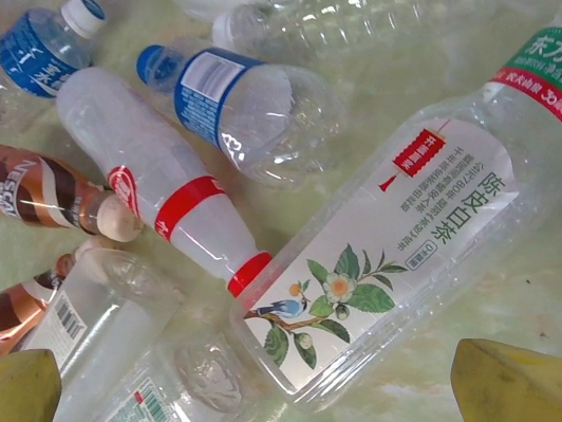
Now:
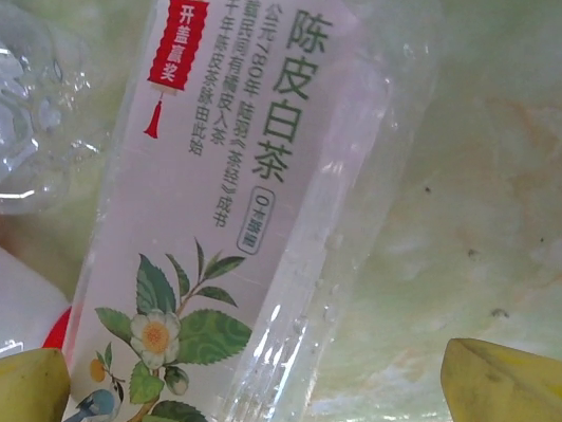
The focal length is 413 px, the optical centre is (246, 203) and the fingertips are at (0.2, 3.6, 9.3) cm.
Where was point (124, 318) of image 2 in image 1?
[324, 271]
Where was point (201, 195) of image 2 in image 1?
[396, 230]
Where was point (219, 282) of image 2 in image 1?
[387, 275]
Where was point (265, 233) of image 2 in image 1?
[423, 263]
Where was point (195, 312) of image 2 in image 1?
[368, 284]
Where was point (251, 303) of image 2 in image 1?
[401, 292]
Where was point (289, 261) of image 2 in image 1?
[429, 282]
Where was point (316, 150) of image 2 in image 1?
[469, 237]
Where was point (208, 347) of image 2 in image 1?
[367, 303]
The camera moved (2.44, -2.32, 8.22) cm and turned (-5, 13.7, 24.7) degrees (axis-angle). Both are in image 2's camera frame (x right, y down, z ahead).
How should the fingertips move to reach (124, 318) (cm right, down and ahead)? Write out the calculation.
In image 1: (324, 271)
Lens distortion: small
Corrected for the turn = (324, 271) rotated by (5, -13.7, -24.7) degrees = (240, 217)
Parallax in x = 240 - 124 = 116 px
Pixels from centre = 240 - 246 = -6 px
Depth = (focal length × move right - pixels from centre × move ahead) / parallax = (413 × 2.44 - (-6) × 8.22) / 116 = (1007.72 - (-49.32)) / 116 = 1057.04 / 116 = 9.1 cm
Right of the camera = (x - centre x) × depth / focal length = (124 - 246) × 9.1 / 413 = -2.7 cm
Down from the camera = (y - centre y) × depth / focal length = (318 - 203) × 9.1 / 413 = 2.5 cm
From the fingertips = (right, down, depth) - fingertips = (-2.7, 2.5, 9.1) - (0.2, 3.6, 9.3) = (-2.9, -1.1, -0.2) cm
Would closing now pinch that exact spot? maybe
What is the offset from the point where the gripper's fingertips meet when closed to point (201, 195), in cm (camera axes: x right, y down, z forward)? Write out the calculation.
In image 1: (396, 230)
Lens distortion: small
Corrected for the turn = (396, 230) rotated by (5, -13.7, -24.7) degrees = (285, 153)
Parallax in x = 285 - 201 = 84 px
Pixels from centre = 285 - 246 = 39 px
Depth = (focal length × move right - pixels from centre × move ahead) / parallax = (413 × 2.44 - 39 × 8.22) / 84 = (1007.72 - 320.58) / 84 = 687.14 / 84 = 8.2 cm
Right of the camera = (x - centre x) × depth / focal length = (201 - 246) × 8.2 / 413 = -0.9 cm
Down from the camera = (y - centre y) × depth / focal length = (195 - 203) × 8.2 / 413 = -0.2 cm
From the fingertips = (right, down, depth) - fingertips = (-0.9, -0.2, 8.2) - (0.2, 3.6, 9.3) = (-1.1, -3.8, -1.1) cm
Would closing now pinch that exact spot? no
